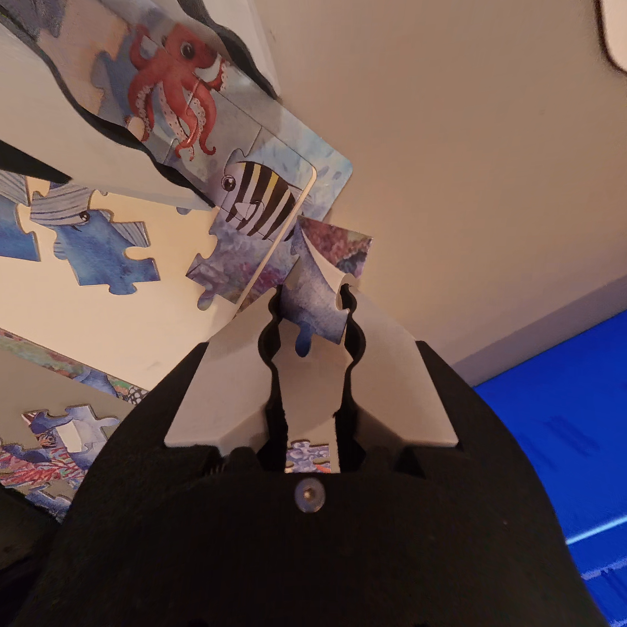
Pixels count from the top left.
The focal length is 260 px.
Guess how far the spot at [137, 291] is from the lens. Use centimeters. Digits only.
16

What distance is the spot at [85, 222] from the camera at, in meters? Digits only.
0.15

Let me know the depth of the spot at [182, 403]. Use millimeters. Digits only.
71

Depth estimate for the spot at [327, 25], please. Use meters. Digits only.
0.12

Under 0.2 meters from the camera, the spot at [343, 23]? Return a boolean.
True

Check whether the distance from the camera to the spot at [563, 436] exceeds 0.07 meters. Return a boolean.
True

